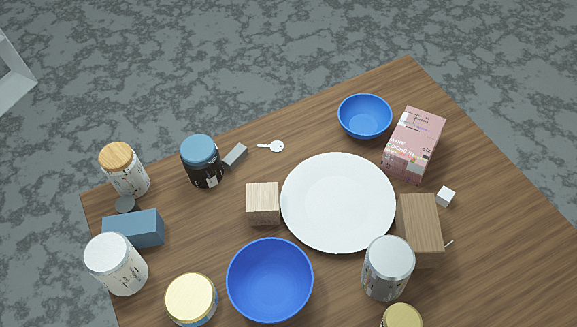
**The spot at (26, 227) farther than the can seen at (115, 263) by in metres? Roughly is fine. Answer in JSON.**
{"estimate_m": 1.2}

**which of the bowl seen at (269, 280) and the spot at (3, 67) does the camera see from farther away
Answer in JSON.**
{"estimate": "spot at (3, 67)"}

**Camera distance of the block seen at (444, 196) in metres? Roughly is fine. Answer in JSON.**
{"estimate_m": 0.9}

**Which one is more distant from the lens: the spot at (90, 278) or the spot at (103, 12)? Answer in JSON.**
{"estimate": "spot at (103, 12)"}

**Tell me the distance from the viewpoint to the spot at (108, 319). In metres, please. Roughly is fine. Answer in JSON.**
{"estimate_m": 1.7}

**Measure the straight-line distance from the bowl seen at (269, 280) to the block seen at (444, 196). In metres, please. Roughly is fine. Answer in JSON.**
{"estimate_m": 0.4}

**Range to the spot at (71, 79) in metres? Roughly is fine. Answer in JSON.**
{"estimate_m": 2.4}

